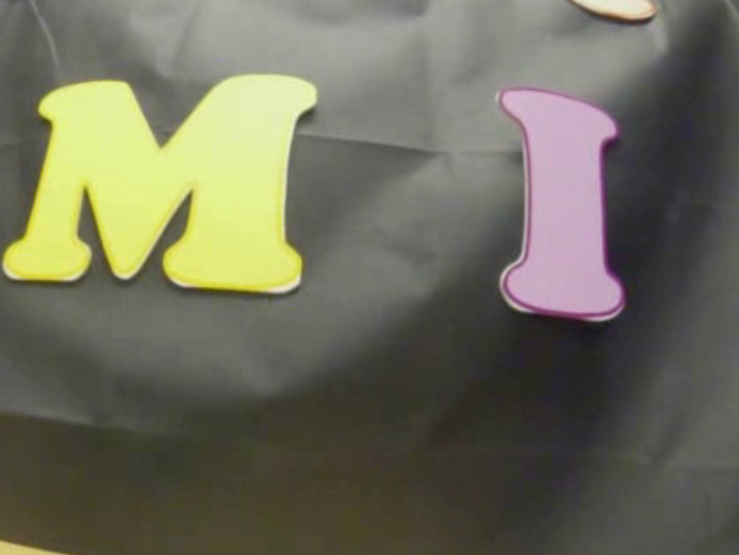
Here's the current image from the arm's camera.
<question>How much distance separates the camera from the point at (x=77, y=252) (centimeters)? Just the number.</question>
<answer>56.9</answer>
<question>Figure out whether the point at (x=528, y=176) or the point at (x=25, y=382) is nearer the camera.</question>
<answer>point at (x=25, y=382)</answer>
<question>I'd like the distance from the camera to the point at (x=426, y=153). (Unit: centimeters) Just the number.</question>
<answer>64.5</answer>
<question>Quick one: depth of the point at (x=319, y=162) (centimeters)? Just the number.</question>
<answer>63.5</answer>
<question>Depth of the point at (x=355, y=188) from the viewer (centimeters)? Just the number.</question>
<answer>62.5</answer>
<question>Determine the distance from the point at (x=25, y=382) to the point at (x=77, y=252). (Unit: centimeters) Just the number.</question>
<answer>17.3</answer>
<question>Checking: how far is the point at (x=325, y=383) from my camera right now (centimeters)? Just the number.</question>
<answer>55.2</answer>
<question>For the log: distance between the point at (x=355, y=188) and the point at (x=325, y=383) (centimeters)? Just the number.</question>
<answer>24.4</answer>
